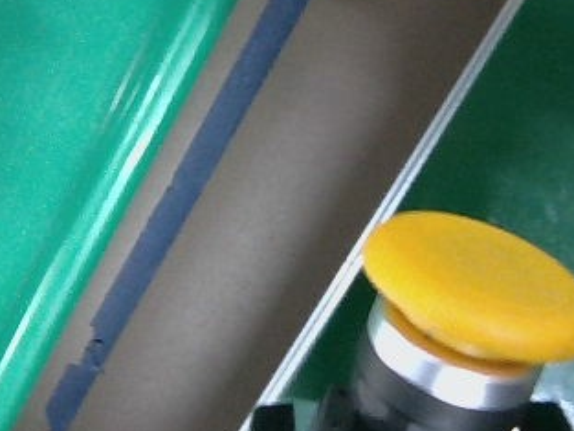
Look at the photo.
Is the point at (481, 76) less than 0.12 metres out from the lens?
No.
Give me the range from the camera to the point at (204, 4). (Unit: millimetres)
Roughly 212 millimetres.
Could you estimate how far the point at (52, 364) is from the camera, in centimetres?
Roughly 29 centimetres.
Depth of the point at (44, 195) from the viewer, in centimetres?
Roughly 27 centimetres.
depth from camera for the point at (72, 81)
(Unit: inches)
Roughly 10 inches.
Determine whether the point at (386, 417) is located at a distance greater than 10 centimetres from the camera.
Yes.
